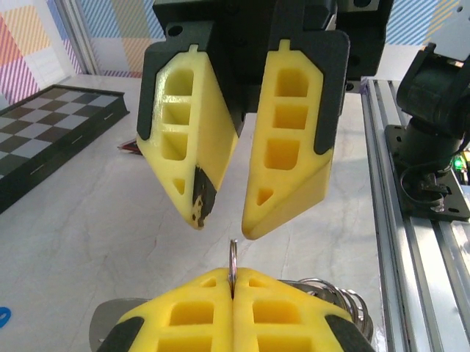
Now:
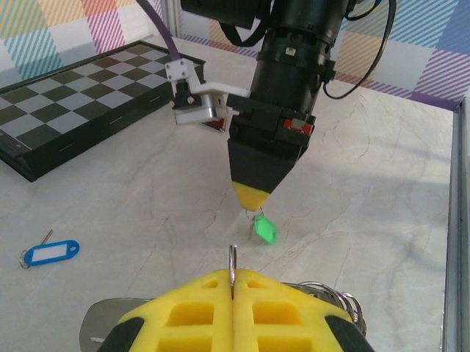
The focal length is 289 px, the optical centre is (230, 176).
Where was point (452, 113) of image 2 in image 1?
[360, 95]
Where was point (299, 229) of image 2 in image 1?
[239, 233]
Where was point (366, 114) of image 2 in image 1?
hidden
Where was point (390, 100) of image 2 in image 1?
hidden
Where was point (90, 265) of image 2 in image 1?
[26, 328]
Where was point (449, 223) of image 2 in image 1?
[372, 192]
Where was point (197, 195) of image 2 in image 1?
[135, 225]
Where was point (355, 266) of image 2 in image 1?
[296, 254]
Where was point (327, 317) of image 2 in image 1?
on the gripper
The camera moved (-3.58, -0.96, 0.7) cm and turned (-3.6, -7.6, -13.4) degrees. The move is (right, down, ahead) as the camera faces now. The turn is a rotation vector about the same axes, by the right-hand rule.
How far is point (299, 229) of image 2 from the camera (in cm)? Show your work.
In image 1: (239, 233)
Lens distortion: small
Corrected for the turn = (239, 233) rotated by (3.6, 7.6, 13.4) degrees = (266, 220)
Parallax in x = 266 − 299 = -33 px
Pixels from centre = 266 − 230 = 36 px
Depth = (focal length × move right − pixels from centre × move ahead) / parallax = (289 × (-3.58) − 36 × 0.7) / (-33) = (-1034.62 − 25.2) / (-33) = -1059.82 / (-33) = 32.1 cm
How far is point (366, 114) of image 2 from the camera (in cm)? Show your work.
In image 1: hidden, so can't triangulate
Depth ≈ 50.9 cm
